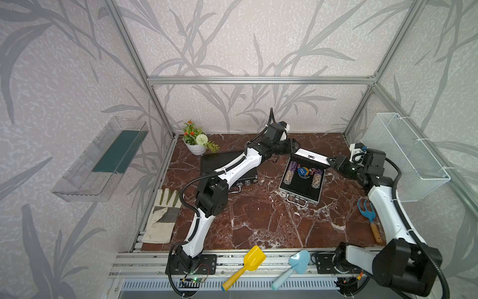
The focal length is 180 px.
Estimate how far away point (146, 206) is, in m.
0.963
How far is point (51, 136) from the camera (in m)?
0.522
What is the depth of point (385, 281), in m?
0.409
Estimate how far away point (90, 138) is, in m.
0.653
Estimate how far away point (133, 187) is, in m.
0.887
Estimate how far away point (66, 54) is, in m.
0.564
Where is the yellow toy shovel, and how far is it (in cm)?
(253, 259), 76.2 cm
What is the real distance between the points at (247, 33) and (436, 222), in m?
1.060
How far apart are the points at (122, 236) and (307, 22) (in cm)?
123.3
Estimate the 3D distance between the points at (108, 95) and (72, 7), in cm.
27.8
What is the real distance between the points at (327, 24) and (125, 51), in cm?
90.1
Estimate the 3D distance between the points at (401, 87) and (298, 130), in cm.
58.1
